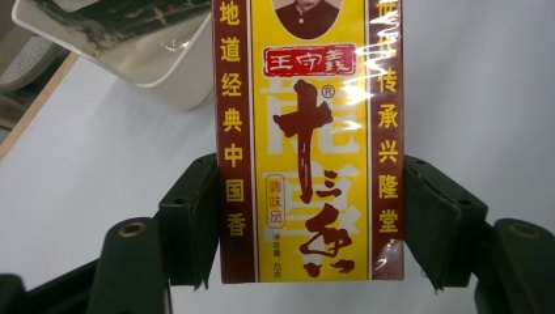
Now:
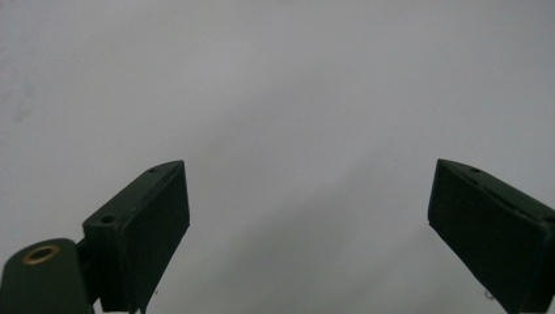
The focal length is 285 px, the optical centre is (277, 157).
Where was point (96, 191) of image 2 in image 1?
out of view
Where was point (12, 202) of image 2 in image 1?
out of view
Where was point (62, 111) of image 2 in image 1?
out of view
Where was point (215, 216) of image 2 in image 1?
out of view
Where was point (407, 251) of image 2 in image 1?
out of view
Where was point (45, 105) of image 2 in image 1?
out of view
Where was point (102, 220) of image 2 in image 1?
on the gripper
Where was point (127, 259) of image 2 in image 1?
on the gripper
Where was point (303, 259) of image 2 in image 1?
out of view
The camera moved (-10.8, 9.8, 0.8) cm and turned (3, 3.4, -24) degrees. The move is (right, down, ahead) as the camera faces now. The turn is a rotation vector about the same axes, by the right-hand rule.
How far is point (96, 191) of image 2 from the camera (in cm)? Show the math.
In image 1: out of view, so can't triangulate
Depth by eye ≈ 16.1 cm
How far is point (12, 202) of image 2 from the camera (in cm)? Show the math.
In image 1: out of view, so can't triangulate
Depth by eye ≈ 16.4 cm
